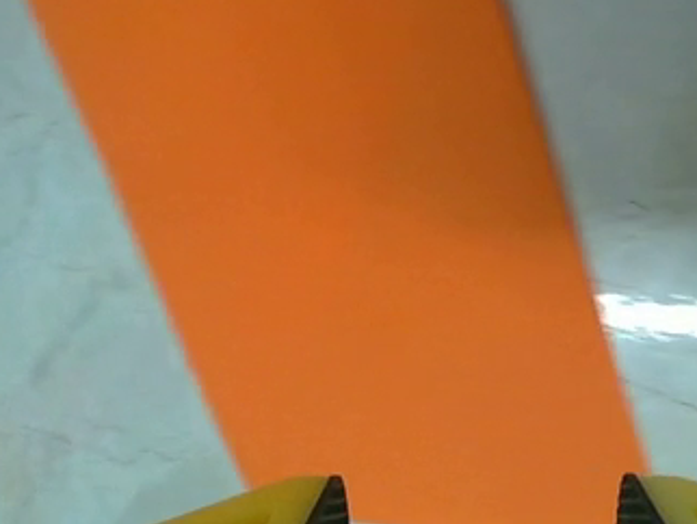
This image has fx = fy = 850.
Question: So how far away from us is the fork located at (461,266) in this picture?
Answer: fork not found

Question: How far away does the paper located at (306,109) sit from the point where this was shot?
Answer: approximately 13.9 cm

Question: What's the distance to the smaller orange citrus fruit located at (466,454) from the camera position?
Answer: can't see any smaller orange citrus fruit

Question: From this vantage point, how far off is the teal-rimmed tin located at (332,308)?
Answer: no teal-rimmed tin visible

